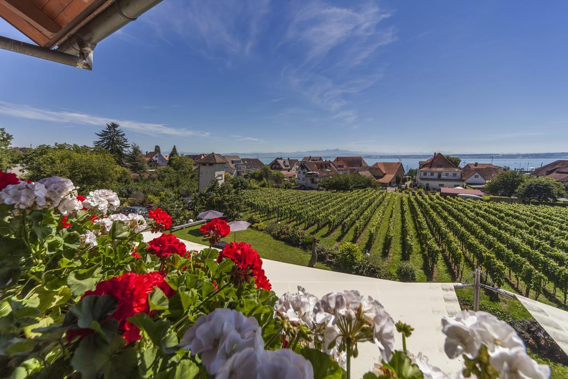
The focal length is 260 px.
The white geranium flower at 221,337 and the surface at 45,247: which of them is farther from the lens?
The surface at 45,247

Compute the depth of the red geranium flower at 127,301 in camera coordinates. Report lengths in millimetres. No need to be exact.
About 299 mm

Along the viewing direction, how far away is the surface at 11,221, in millimetres? No need to be exact.
About 347 mm

What distance separates the surface at 373,325 from the camera, in millimetres? No need to be exact.
About 302 mm

Depth estimate for the surface at 25,258, please. Report lengths in millimetres. No need to be exact.
About 342 mm

